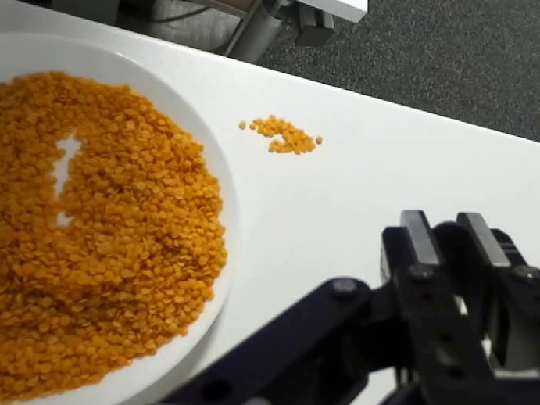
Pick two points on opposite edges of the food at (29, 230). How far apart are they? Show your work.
Physical size ≈ 14.7 cm
Opposite edges: (16, 77), (44, 394)
Apparent size = √((44 − 16)² + (394 − 77)²) = 318 px
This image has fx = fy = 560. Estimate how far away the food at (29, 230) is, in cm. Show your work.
Depth = focal length × physical size / apparent size = 560 × 14.7 / 318 = 25.9 cm
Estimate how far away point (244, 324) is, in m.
0.304
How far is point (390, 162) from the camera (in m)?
0.395
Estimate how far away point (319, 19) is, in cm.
67.8
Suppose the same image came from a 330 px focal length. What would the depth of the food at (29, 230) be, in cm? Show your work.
Depth = focal length × physical size / apparent size = 330 × 14.7 / 318 = 15.3 cm
